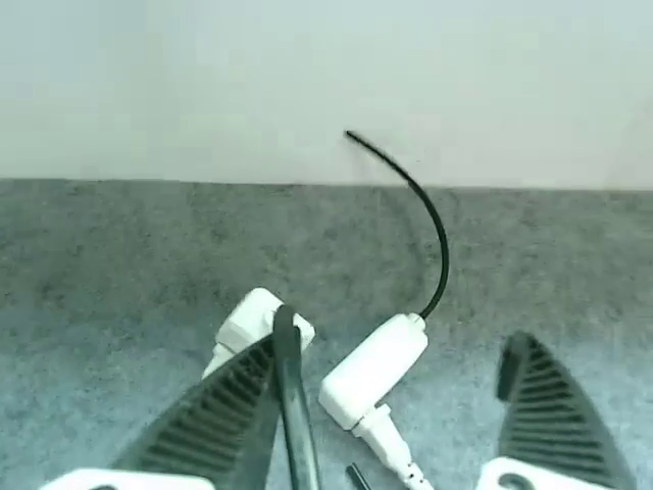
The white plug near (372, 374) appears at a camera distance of 200 mm.
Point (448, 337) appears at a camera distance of 231 mm.
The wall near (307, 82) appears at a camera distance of 222 mm.
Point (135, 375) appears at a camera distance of 212 mm.
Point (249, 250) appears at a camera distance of 249 mm.
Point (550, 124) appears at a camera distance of 250 mm.
